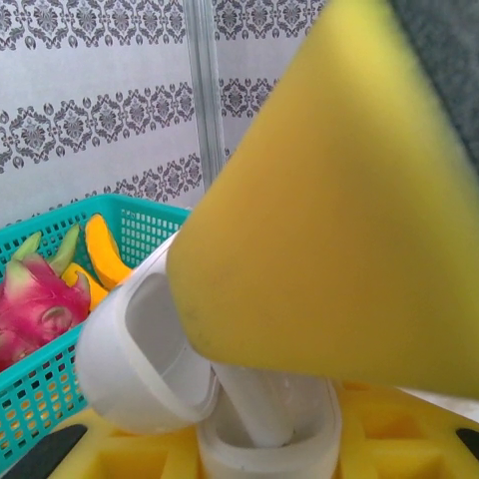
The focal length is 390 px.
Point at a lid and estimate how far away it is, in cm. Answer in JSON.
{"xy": [145, 379], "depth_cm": 4.6}
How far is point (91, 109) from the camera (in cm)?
56.5
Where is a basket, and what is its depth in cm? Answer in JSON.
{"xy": [2, 418], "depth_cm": 28.1}
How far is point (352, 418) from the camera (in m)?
0.06
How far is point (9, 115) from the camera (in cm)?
47.2
